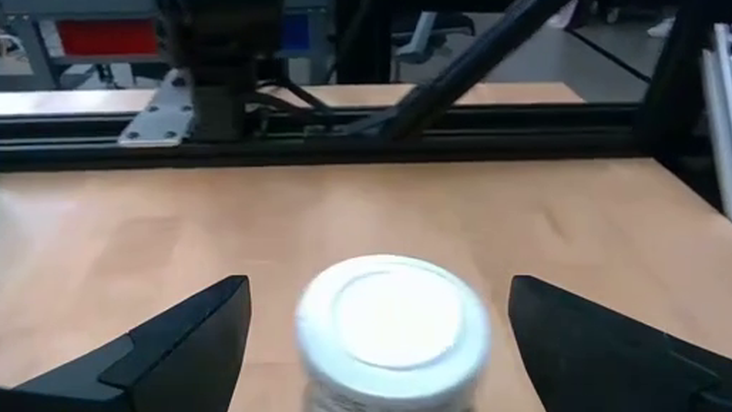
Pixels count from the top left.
point (642, 194) to point (160, 344) straight line (inches) = 15
point (160, 344) distance to camera (inches) = 3
farther from viewpoint point (69, 106) vs point (571, 231) = point (69, 106)
depth reading for point (527, 207) (inches) = 13
point (136, 120) observed depth (inches) = 15
depth at point (67, 173) (inches) = 14
